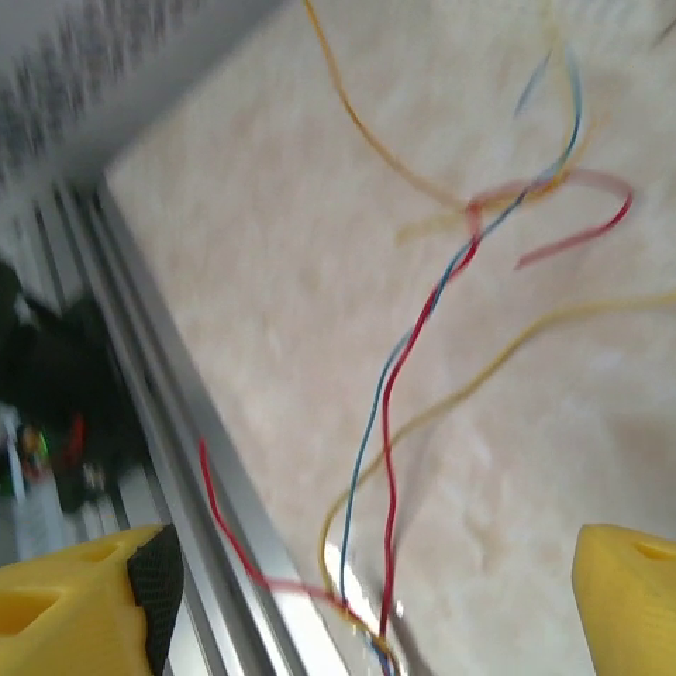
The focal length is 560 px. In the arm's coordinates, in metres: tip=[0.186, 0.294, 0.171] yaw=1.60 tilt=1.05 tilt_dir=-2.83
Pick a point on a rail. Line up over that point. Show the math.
Rail: pixel (155, 380)
Going straight down, the gripper lands at: (555, 619)
Offset right in the image ≈ -0.255 m
Offset up in the image ≈ 0.166 m
Image right, in the arm's axes = (cos(yaw), sin(yaw)) = (cos(1.60), sin(1.60)) = (-0.029, 1.000)
Image up, in the arm's axes = (-sin(yaw), cos(yaw)) = (-1.000, -0.029)
Move = offset right × image right + offset up × image up = -0.255 × (-0.029, 1.000) + 0.166 × (-1.000, -0.029) = (-0.159, -0.260) m
Goal = tip + move = (0.186, 0.294) + (-0.159, -0.260) = (0.027, 0.034) m
Distance to move = √((-0.159)² + (-0.260)²) = 0.305 m
Lined up before moving (within 0.02 m)? 0.305 ≥ 0.02, so no
